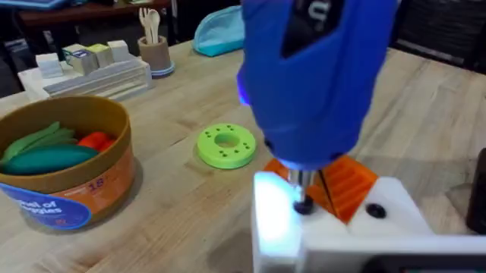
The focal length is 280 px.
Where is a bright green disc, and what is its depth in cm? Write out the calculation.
Location: (226, 142)
Edges: (197, 146), (255, 146)
Size in the image = 255 - 197 = 58 px
Physical size: about 8.6 cm
Distance from the camera = focal length * physical size / size in the image = 280 * 8.6 / 58 = 41.5 cm
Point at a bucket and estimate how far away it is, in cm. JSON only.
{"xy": [70, 197], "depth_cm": 26.3}
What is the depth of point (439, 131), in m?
0.505
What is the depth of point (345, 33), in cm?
8.9
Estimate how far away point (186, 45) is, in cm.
73.7
